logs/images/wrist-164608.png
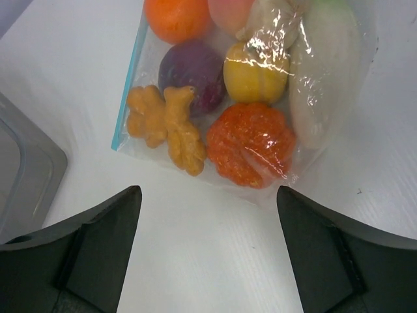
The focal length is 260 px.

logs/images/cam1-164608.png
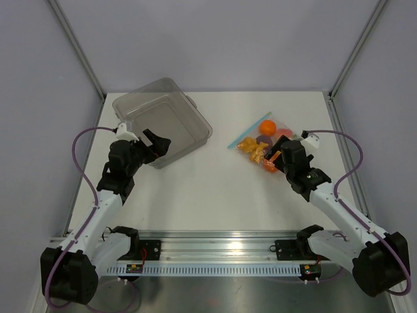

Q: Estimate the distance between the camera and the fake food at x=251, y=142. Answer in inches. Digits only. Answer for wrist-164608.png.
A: 8.3
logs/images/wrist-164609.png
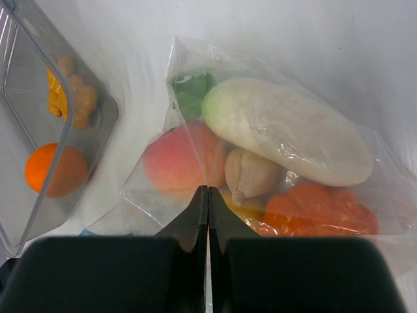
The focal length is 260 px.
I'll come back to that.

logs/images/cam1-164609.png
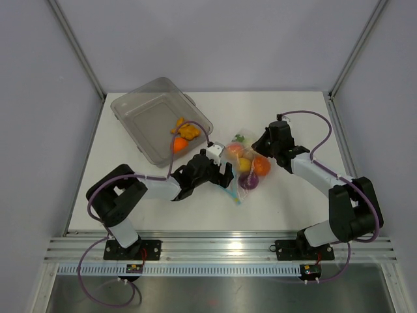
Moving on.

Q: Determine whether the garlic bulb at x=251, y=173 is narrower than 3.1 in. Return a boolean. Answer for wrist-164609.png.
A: true
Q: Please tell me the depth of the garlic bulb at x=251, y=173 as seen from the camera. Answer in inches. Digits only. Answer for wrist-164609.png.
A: 7.5
